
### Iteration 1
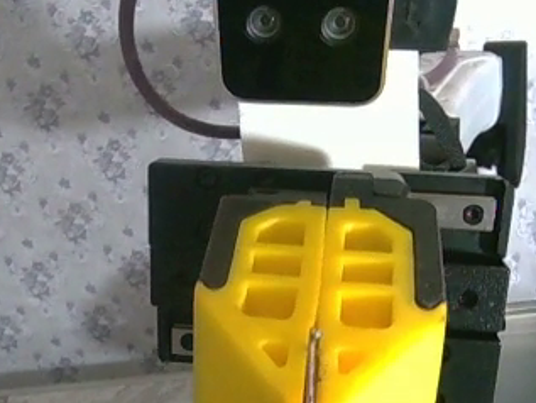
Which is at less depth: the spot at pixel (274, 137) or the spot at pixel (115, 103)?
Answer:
spot at pixel (274, 137)
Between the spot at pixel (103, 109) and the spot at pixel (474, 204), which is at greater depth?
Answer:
spot at pixel (103, 109)

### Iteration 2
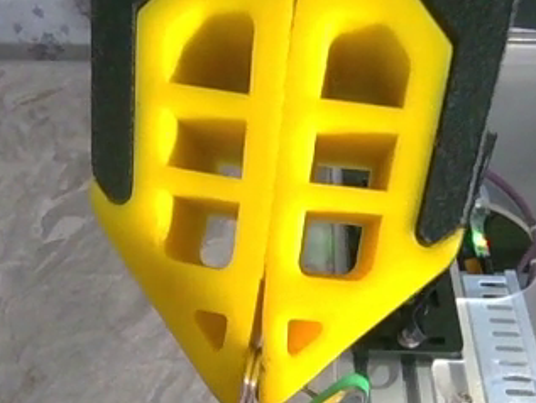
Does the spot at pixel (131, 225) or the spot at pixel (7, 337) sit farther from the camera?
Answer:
spot at pixel (7, 337)
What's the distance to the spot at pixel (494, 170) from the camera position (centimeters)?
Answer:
55.3
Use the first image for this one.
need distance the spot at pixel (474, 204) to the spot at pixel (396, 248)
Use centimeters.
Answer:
5.1
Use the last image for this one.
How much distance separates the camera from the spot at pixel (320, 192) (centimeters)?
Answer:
8.8

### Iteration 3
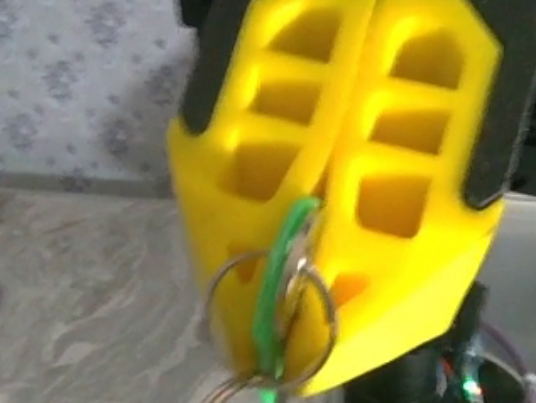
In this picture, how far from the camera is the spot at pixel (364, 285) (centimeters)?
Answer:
9.2
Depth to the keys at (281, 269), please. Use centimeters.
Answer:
8.6
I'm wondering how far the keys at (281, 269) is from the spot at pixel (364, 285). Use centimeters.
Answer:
1.3
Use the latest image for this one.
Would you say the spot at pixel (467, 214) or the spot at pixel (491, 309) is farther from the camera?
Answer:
spot at pixel (491, 309)
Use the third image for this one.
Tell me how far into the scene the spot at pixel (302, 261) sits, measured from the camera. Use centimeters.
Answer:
8.9
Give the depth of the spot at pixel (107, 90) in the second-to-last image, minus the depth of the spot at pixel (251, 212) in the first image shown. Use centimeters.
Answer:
-6.8
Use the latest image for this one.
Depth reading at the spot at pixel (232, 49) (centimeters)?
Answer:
10.6
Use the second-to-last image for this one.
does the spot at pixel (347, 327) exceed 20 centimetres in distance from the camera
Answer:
nope
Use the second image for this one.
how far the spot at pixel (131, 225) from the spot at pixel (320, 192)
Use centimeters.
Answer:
2.6
